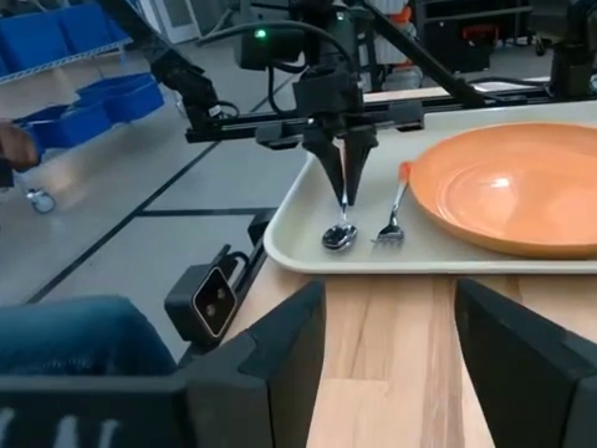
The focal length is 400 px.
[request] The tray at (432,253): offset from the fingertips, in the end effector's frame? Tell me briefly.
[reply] Shift 59mm right, 93mm down and 229mm forward.
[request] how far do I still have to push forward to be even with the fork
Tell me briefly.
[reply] 257mm.
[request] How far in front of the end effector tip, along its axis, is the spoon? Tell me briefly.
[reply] 262mm.
